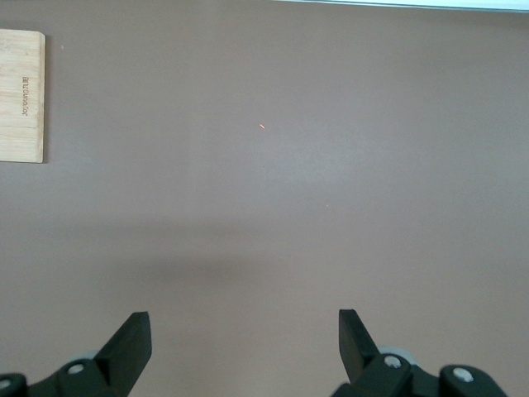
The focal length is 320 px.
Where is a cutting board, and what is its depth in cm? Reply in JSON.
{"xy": [21, 45], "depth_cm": 57.9}
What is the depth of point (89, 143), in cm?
60.2
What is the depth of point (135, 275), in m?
0.615
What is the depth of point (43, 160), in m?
0.601
